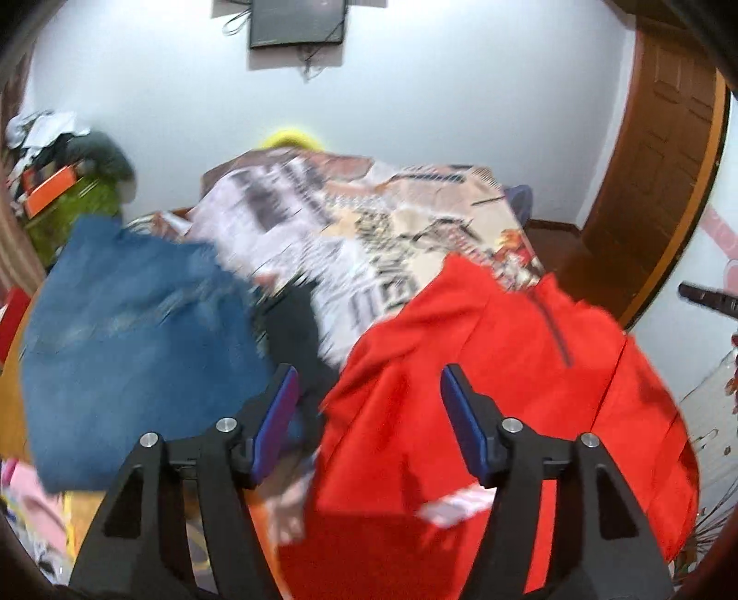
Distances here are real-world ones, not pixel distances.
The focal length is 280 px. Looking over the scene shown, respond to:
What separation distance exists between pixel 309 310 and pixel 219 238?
21.2cm

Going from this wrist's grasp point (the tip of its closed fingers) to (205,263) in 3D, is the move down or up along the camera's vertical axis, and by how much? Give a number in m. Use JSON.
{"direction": "up", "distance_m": 0.064}

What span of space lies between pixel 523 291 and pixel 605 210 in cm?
192.5

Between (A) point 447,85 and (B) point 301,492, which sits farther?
(A) point 447,85

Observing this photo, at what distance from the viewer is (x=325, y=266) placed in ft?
1.275

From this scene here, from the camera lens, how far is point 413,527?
0.526 feet

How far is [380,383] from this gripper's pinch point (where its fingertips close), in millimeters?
100

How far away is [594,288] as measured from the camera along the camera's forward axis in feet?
4.395

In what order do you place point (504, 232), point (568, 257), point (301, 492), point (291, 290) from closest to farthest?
point (301, 492), point (291, 290), point (504, 232), point (568, 257)

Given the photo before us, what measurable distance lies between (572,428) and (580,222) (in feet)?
7.257

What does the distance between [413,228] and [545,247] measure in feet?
4.902

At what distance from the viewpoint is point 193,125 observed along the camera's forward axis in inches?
36.50

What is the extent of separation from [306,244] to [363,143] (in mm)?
1018

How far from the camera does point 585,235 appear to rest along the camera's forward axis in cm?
166.8

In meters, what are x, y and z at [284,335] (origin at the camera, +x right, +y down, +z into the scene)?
(-0.098, 0.043, 0.311)

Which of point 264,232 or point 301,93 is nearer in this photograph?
point 264,232

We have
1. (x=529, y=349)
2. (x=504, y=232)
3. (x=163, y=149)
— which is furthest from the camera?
(x=163, y=149)

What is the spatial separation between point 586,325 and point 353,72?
125.7 centimetres

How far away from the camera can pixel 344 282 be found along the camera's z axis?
359mm

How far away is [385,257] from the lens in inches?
15.11

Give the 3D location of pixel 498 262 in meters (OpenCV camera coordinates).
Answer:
(0.253, -0.069, 0.514)

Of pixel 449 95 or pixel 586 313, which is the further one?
pixel 449 95

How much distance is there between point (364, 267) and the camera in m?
0.360

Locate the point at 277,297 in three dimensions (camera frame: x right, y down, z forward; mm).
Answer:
(-115, 0, 339)

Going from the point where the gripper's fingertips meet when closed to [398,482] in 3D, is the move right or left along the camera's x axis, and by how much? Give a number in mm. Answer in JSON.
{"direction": "right", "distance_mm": 23}

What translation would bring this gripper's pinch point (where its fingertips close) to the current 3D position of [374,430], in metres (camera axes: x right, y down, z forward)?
(0.003, 0.068, 0.071)

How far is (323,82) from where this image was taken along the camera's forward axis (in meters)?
0.955
